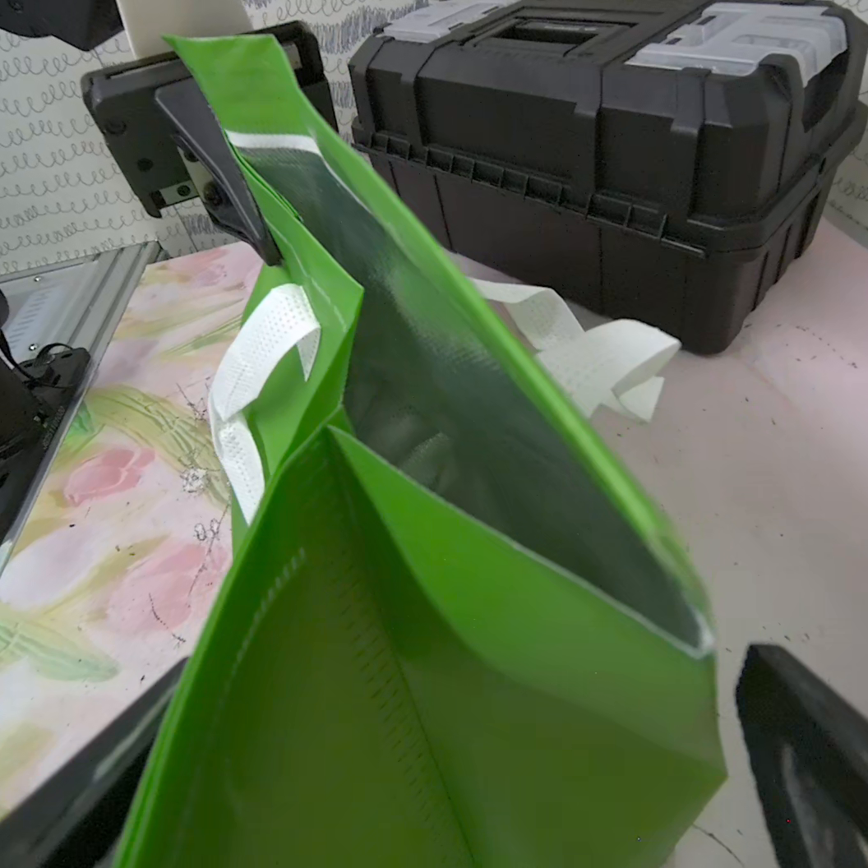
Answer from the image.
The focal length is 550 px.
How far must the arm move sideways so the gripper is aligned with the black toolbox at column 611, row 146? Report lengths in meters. 0.086 meters to the right.
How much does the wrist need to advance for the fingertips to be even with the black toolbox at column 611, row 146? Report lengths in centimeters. Approx. 32.4 centimeters.
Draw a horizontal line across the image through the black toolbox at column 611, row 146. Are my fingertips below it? Yes.
